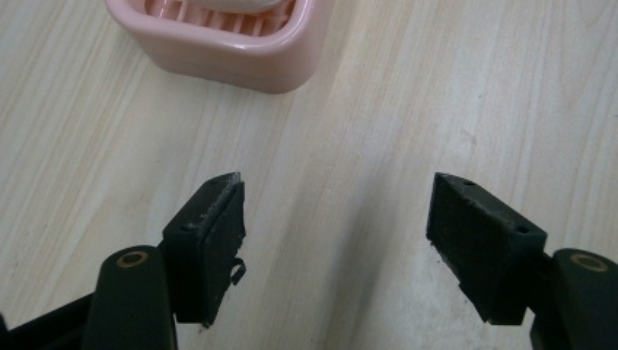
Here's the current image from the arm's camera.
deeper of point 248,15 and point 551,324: point 248,15
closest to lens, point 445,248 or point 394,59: point 445,248
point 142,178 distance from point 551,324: 15.3 cm
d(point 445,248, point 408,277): 5.1 cm
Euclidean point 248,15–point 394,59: 6.9 cm
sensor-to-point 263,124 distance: 14.7 cm
